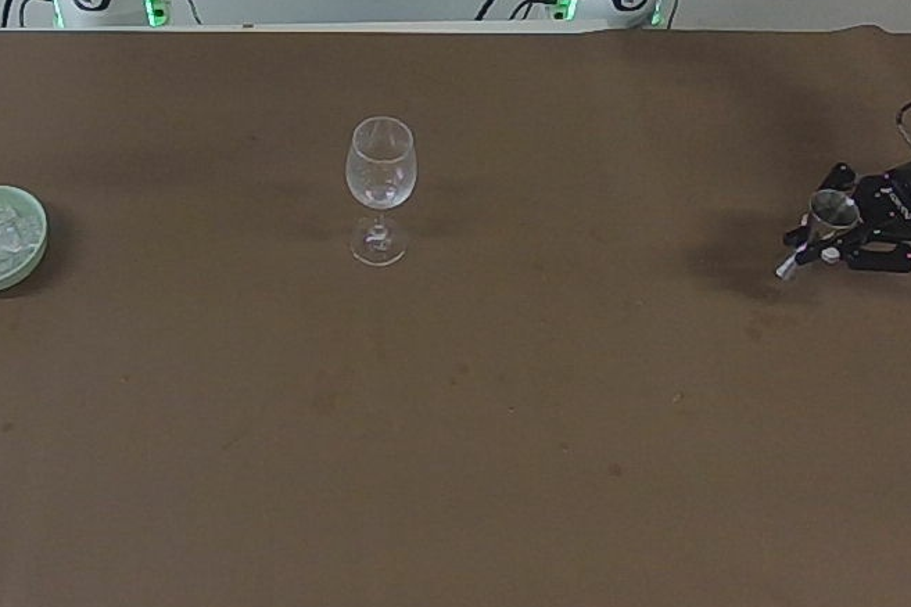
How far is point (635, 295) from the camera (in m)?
0.999
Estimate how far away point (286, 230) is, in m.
1.046
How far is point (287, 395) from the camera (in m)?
0.920
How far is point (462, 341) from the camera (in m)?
0.964
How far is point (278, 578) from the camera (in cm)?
81.2
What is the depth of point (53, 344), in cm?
95.0
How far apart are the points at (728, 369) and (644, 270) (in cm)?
14.5
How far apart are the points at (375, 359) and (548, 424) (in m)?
0.198
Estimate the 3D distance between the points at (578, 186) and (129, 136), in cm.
59.1
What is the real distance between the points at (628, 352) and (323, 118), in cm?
49.0
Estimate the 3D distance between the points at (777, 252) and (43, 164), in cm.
92.3
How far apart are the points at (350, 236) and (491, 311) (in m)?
0.193
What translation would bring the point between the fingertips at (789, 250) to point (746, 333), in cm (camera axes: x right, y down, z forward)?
-2.1, 9.8, 5.6
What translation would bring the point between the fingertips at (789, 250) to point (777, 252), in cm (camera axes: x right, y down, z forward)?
4.4, 1.1, 11.9
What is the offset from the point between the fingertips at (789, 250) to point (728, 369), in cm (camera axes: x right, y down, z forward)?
-5.2, 13.4, 3.1
